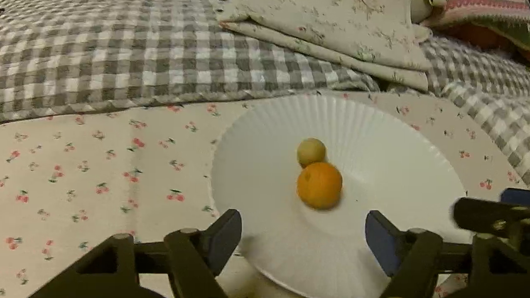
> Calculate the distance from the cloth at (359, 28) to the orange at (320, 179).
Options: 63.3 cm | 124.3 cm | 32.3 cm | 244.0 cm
32.3 cm
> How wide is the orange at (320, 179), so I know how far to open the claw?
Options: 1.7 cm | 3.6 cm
3.6 cm
